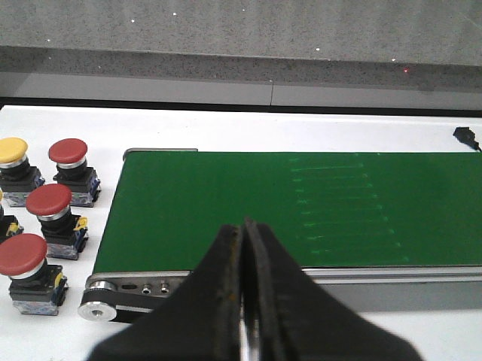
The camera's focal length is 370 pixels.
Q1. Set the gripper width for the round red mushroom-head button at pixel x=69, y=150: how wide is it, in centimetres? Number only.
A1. 3.7

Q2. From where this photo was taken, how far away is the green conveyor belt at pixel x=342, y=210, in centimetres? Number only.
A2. 35.2

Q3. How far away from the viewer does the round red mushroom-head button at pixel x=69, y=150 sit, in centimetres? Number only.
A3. 39.0

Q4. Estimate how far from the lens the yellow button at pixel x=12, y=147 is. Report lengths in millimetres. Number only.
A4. 389

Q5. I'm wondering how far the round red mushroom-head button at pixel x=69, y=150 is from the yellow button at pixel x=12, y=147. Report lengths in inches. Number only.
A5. 2.3

